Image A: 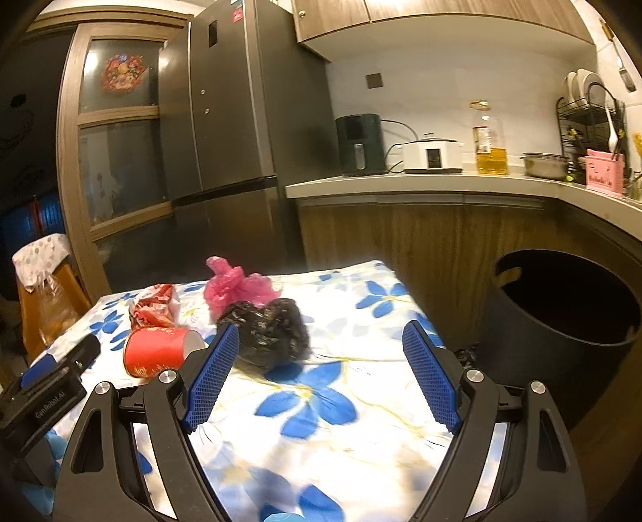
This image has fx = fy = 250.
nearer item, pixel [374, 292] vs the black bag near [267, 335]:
the black bag near [267, 335]
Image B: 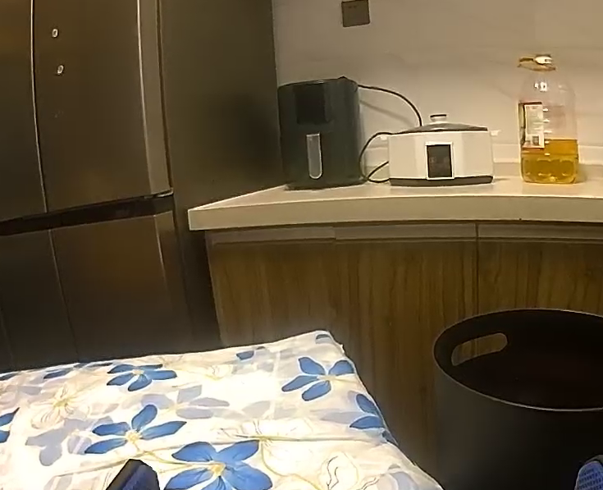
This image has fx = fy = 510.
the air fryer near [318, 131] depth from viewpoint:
135.1 cm
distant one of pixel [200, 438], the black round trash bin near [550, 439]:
pixel [200, 438]
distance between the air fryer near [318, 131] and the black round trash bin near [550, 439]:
113.8 cm
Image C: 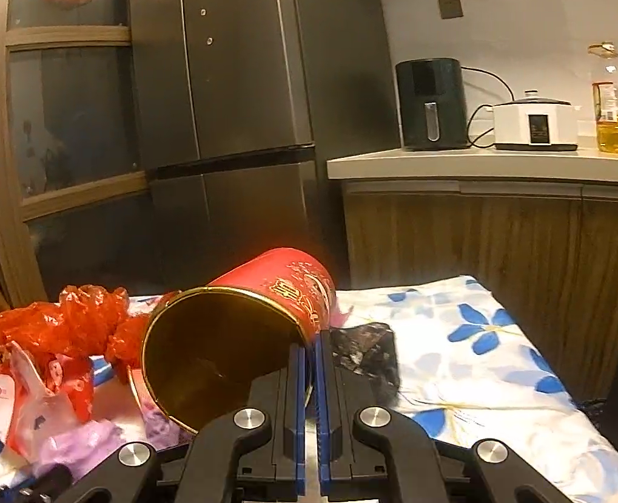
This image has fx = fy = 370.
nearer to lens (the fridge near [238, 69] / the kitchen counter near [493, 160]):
the kitchen counter
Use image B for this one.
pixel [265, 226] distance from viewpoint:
111.6 cm
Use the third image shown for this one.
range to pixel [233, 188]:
103.9 cm
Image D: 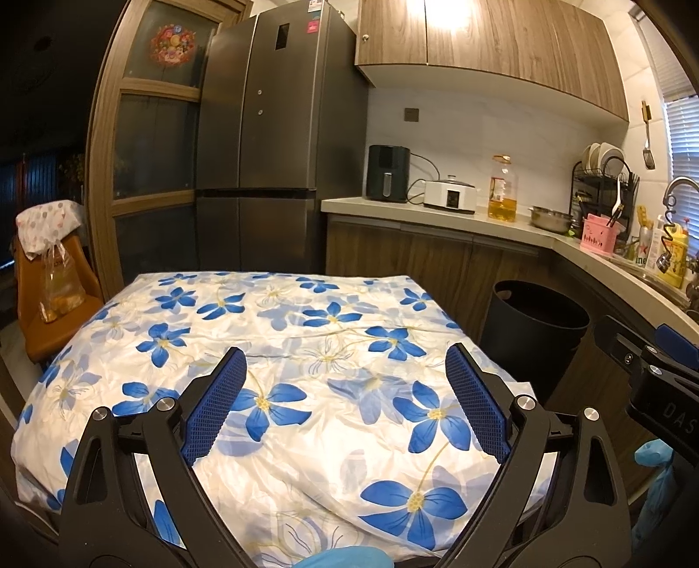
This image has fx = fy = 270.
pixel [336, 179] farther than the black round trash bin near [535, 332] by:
86.2 cm
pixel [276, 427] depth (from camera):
24.0 cm
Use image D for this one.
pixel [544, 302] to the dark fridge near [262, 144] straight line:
113.6 cm
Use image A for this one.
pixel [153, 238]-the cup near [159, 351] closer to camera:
the cup near [159, 351]
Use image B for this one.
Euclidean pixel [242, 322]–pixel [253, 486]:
83.3 cm
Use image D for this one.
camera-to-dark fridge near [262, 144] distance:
98.7 cm
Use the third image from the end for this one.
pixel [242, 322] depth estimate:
120.5 cm
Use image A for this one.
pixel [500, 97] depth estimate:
80.4 cm
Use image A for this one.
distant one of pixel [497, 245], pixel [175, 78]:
pixel [175, 78]
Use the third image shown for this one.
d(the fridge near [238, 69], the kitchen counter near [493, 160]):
67.6 cm
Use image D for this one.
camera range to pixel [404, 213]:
100.7 cm
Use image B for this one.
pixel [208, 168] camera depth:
126.2 cm
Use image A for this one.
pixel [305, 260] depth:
106.1 cm
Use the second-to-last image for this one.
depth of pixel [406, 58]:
129.2 cm
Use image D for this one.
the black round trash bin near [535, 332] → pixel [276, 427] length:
39.8 cm
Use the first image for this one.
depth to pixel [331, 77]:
117.1 cm
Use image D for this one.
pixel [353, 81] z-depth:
112.4 cm
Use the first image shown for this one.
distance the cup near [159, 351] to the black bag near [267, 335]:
12.2 cm
